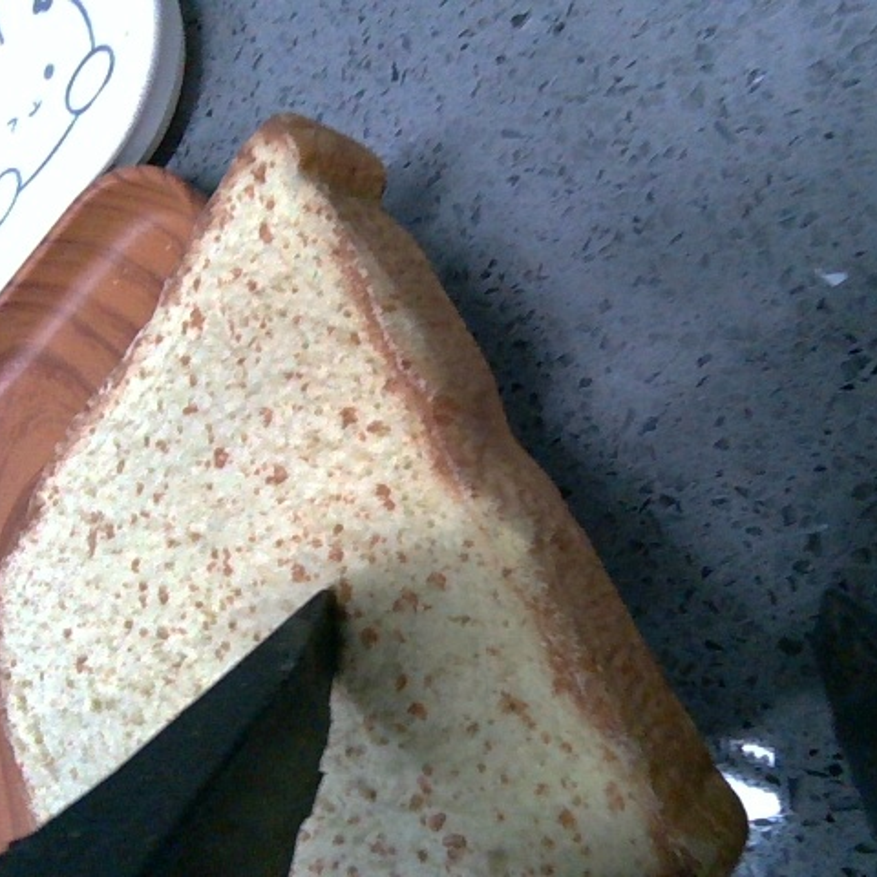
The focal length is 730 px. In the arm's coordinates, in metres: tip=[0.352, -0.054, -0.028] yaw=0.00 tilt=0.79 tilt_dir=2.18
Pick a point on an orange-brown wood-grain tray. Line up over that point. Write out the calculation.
Orange-brown wood-grain tray: at (2, 401)
Going straight down, the gripper lands at: (562, 609)
Error right in the picture ≈ -0.169 m
Error up in the picture ≈ 0.040 m
Picture right, in the arm's axes = (cos(yaw), sin(yaw)) = (cos(0.00), sin(0.00)) = (1.000, 0.000)
Picture up, in the arm's axes = (-sin(yaw), cos(yaw)) = (0.000, 1.000)
Move = error right × picture right + error up × picture up = -0.169 × (1.000, 0.000) + 0.040 × (0.000, 1.000) = (-0.169, 0.040) m
New position = tip + move = (0.352, -0.054) + (-0.169, 0.040) = (0.183, -0.014) m
Distance to move = √((-0.169)² + 0.040²) = 0.174 m
Lined up already (within 0.02 m)? 0.174 ≥ 0.02, so no
